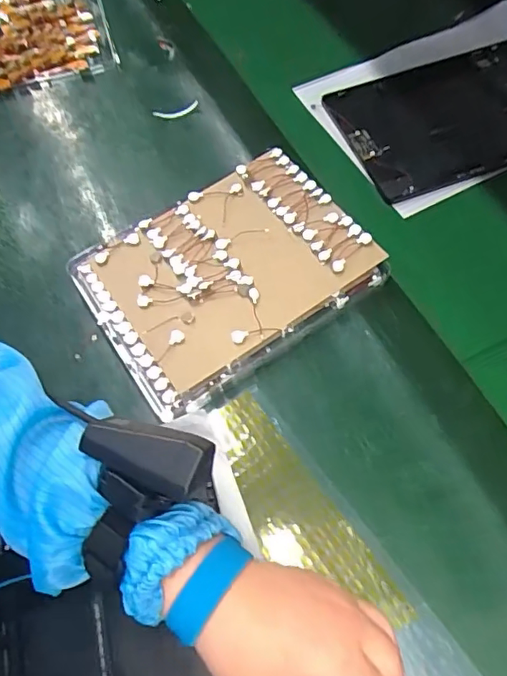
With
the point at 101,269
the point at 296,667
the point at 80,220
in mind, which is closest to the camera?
the point at 296,667

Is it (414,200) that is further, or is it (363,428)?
(414,200)

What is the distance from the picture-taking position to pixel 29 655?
1.115 feet

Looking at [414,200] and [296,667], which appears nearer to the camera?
[296,667]

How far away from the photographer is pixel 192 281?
437 mm

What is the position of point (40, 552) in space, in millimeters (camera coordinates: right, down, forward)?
(-115, 116, 291)

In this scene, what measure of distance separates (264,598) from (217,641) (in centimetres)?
3.1

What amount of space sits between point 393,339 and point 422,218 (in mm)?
138

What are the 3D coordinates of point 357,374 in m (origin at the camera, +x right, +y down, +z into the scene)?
(0.082, 0.028, 0.425)

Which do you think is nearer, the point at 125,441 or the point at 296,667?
the point at 296,667

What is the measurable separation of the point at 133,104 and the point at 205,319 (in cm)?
30.8

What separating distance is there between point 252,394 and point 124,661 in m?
0.194

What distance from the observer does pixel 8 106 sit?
580 millimetres

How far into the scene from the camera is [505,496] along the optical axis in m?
0.366

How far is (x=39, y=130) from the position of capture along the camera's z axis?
56.7cm

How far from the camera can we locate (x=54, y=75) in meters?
0.597

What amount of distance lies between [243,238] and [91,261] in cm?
13.0

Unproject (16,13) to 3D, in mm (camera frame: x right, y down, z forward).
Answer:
(-282, -385, 641)

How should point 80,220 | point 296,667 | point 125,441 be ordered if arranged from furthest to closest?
point 80,220 > point 125,441 > point 296,667

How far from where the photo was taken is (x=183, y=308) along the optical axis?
0.431m

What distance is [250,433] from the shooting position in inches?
15.89

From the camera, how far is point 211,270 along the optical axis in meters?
0.441

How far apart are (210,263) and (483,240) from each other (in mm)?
254
